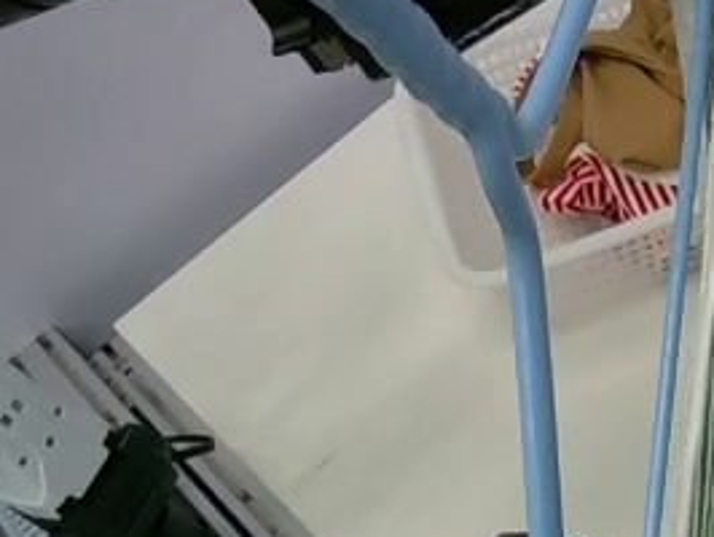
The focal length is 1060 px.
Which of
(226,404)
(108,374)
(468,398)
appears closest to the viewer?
(468,398)

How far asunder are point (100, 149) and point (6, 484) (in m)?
0.387

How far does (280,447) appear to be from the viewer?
0.809m

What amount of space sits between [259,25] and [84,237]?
0.240 m

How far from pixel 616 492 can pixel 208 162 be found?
1.706 ft

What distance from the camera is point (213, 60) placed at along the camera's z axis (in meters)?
0.979

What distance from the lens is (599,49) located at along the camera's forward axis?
0.760 meters

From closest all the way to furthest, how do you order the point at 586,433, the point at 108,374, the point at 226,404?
the point at 586,433 → the point at 226,404 → the point at 108,374

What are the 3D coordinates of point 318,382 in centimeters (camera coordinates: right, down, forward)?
(-2.9, 9.0, 83.8)

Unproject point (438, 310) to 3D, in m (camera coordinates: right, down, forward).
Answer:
(0.065, 0.033, 0.838)

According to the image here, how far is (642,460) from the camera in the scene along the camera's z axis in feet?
2.217

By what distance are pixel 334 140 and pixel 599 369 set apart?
1.484ft

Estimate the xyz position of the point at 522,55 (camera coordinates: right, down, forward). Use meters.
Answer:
(0.135, -0.173, 0.875)

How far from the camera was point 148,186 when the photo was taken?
996 millimetres

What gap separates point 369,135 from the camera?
1015 mm

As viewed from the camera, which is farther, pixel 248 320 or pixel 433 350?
pixel 248 320

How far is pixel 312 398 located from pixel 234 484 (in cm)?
8.7

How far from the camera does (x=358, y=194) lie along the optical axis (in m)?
0.967

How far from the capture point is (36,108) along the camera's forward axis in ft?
2.984

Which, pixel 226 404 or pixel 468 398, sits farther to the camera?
pixel 226 404

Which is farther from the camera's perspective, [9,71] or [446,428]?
[9,71]

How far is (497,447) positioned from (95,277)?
0.443 m

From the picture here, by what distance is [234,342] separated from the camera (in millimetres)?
904
